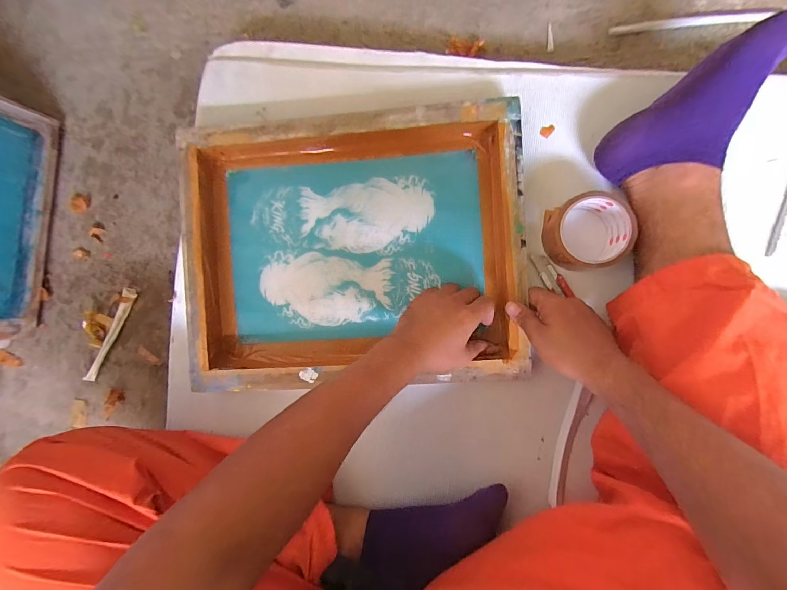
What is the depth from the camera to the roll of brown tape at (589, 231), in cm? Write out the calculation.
Edge pixels: (541, 230), (637, 230)
Physical span across the line of sight: about 12.2 cm
Apparent span = 637 - 541 = 96 px
Focal length: about 340 px
Depth = focal length * physical span / apparent span = 340 * 12.2 / 96 = 43.2 cm
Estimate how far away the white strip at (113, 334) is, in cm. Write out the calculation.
Edge pixels: (132, 288), (90, 382)
Physical span across the line of sight: about 17.4 cm
Apparent span = sqrt((132 - 90)^2 + (382 - 288)^2) = 103 px
Depth = focal length * physical span / apparent span = 340 * 17.4 / 103 = 57.4 cm
